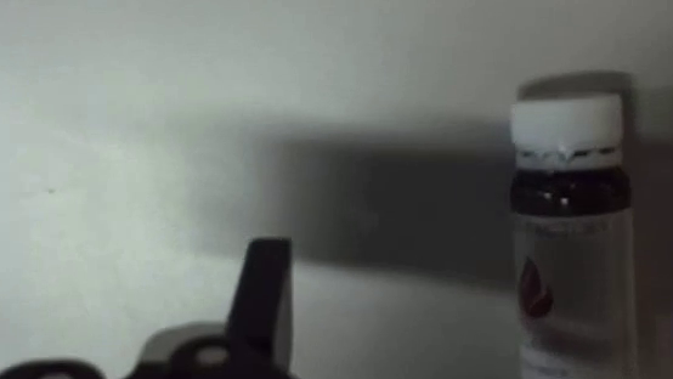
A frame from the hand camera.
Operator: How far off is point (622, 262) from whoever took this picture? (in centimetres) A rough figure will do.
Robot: approximately 17 cm
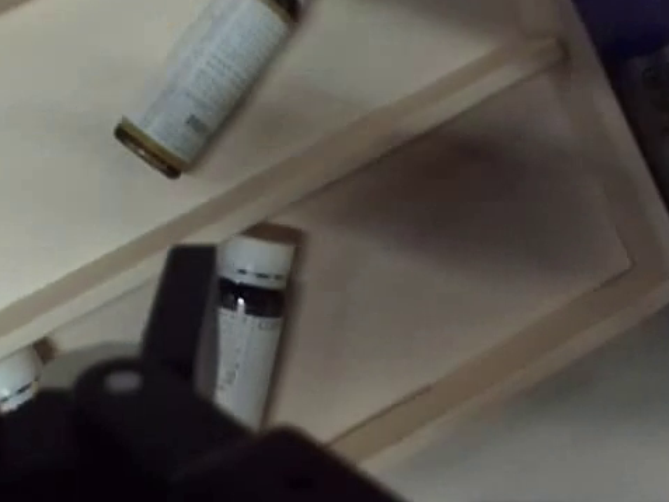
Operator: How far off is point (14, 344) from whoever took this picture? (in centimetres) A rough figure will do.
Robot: approximately 29 cm
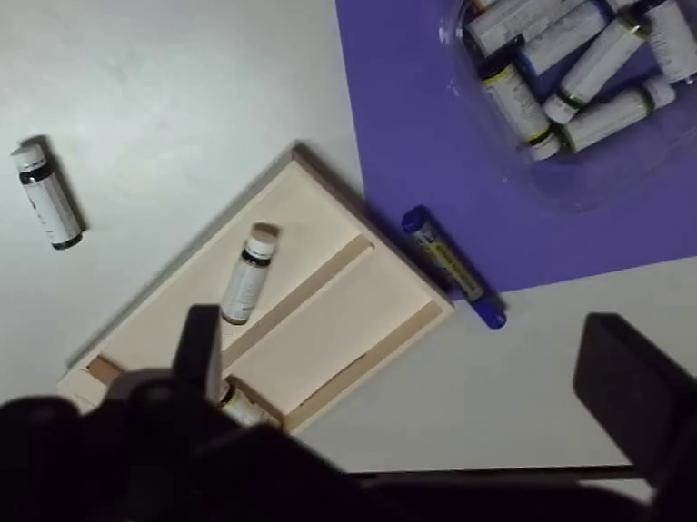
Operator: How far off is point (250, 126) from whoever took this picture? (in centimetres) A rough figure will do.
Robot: approximately 48 cm
